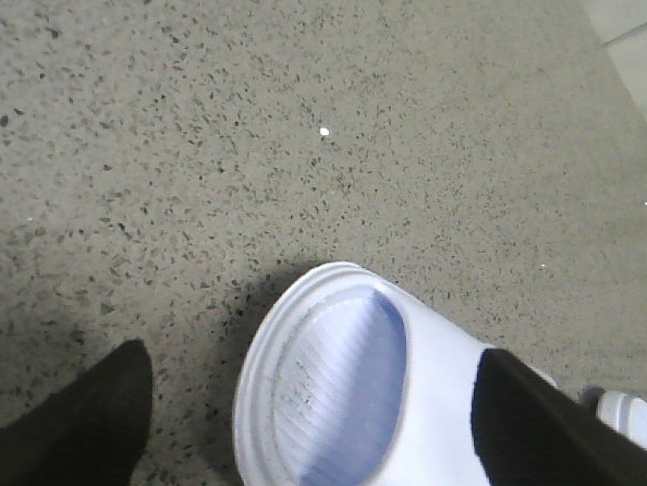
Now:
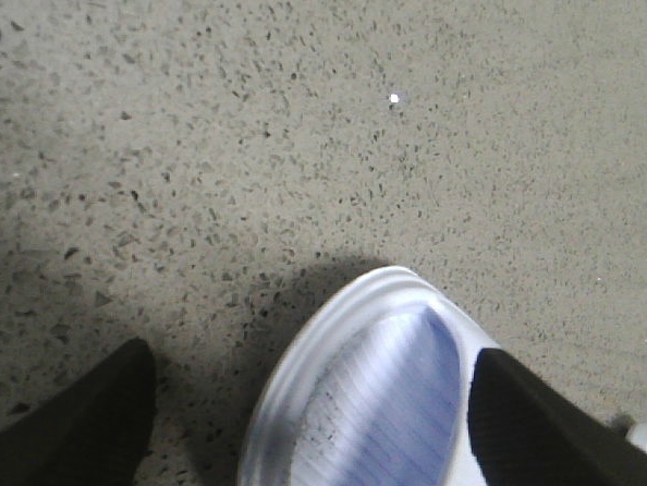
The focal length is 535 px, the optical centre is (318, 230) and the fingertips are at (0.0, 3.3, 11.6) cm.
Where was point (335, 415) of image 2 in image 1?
[308, 383]
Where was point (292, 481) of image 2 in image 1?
[278, 433]
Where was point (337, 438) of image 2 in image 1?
[313, 402]
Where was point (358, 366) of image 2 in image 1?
[322, 343]
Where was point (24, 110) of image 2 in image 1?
[31, 171]
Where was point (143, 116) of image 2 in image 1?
[120, 166]
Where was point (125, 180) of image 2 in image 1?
[113, 215]
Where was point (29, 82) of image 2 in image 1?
[32, 150]
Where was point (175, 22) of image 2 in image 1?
[137, 94]
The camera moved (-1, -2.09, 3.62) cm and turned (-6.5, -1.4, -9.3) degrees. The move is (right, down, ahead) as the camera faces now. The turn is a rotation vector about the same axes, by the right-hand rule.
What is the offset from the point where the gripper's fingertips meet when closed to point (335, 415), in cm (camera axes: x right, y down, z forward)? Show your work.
Match in image 1: (308, 383)
Lens distortion: small
With the camera's turn undone = (308, 383) rotated by (6.5, 1.4, 9.3) degrees = (302, 317)
Shift in y = 317 - 415 = -98 px
Pixels from centre = 317 - 230 = 87 px
Depth = (focal length * move down - pixels from centre * move ahead) / shift = (535 * (-2.09) - 87 * 3.62) / (-98) = (-1118.15 - 314.94) / (-98) = -1433.09 / (-98) = 14.6 cm
Right of the camera = (x - centre x) * depth / focal length = (335 - 318) * 14.6 / 535 = 0.5 cm
Down from the camera = (y - centre y) * depth / focal length = (415 - 230) * 14.6 / 535 = 5.0 cm
From the fingertips = (right, down, depth) - fingertips = (0.5, 5.0, 14.6) - (0.0, 3.3, 11.6) = (0.5, 1.7, 3.0) cm
Would closing now pinch that exact spot? no
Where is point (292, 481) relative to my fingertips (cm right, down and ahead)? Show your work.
Match in image 1: (278, 433)
Lens distortion: small
With the camera's turn undone = (278, 433) rotated by (6.5, 1.4, 9.3) degrees = (266, 358)
Shift in y = 358 - 481 = -123 px
Pixels from centre = 358 - 230 = 128 px
Depth = (focal length * move down - pixels from centre * move ahead) / shift = (535 * (-2.09) - 128 * 3.62) / (-123) = (-1118.15 - 463.36) / (-123) = -1581.51 / (-123) = 12.9 cm
Right of the camera = (x - centre x) * depth / focal length = (292 - 318) * 12.9 / 535 = -0.6 cm
Down from the camera = (y - centre y) * depth / focal length = (481 - 230) * 12.9 / 535 = 6.1 cm
From the fingertips = (right, down, depth) - fingertips = (-0.6, 6.1, 12.9) - (0.0, 3.3, 11.6) = (-0.6, 2.8, 1.3) cm
Would closing now pinch that exact spot? no
